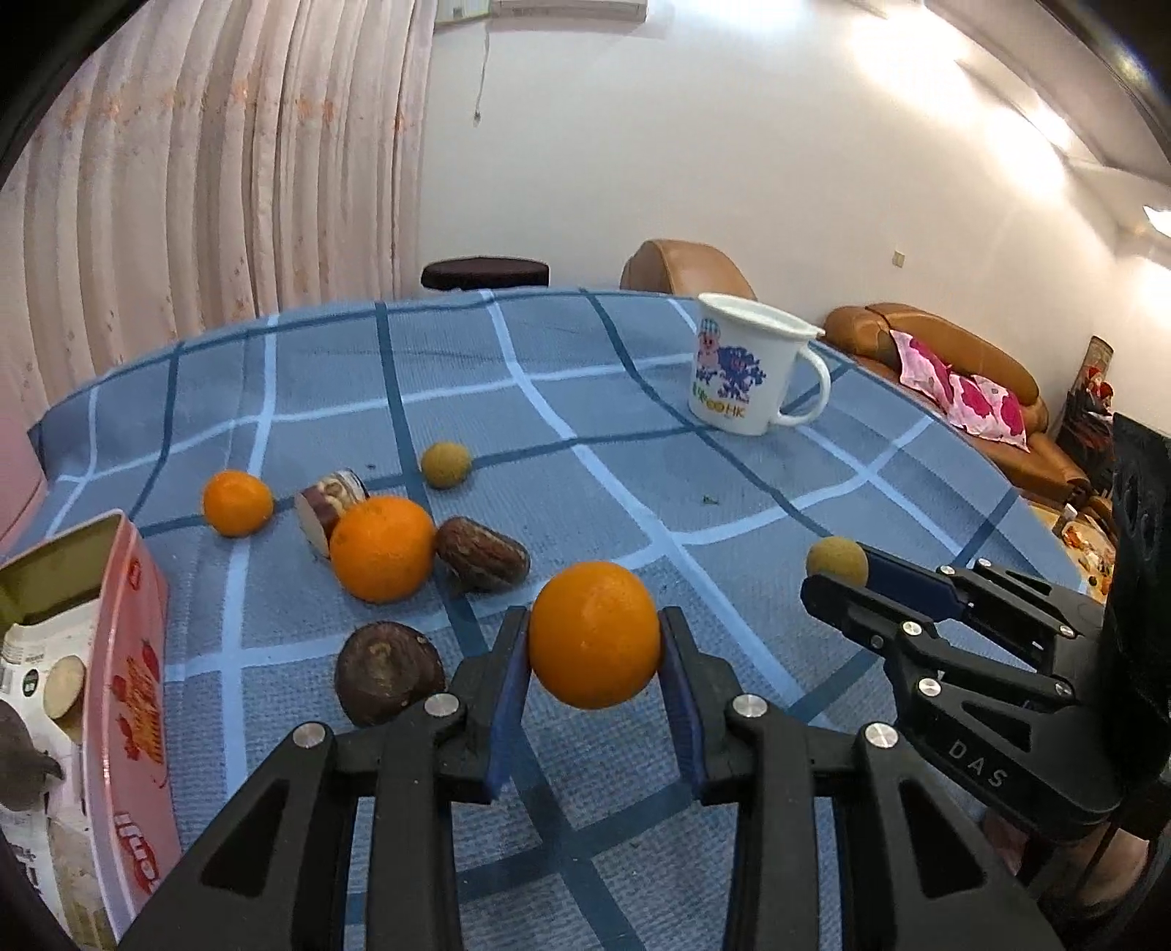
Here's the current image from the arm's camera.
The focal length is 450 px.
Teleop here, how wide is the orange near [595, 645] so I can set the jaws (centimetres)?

Approximately 3.2 cm.

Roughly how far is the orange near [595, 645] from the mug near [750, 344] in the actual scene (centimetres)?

I'd say 27.0 cm.

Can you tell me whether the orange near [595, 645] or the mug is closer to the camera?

The orange.

